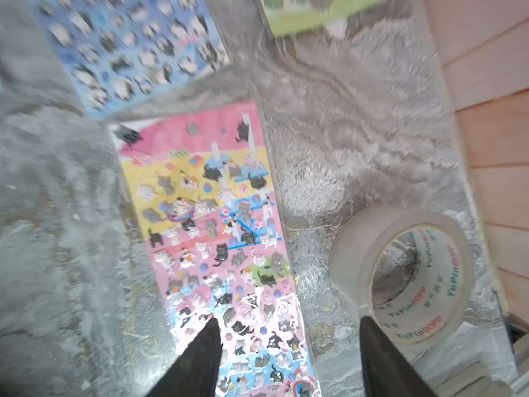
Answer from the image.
### By how much, and which way, is the pink cat sheet near (226, 247) off to the side of the gripper? A rough figure will do. Spell it out.
Five centimetres left.

### how far in front of the tool tip is the pink cat sheet near (226, 247), along the approach
A rough figure will do. Spell it out.
Eight centimetres.

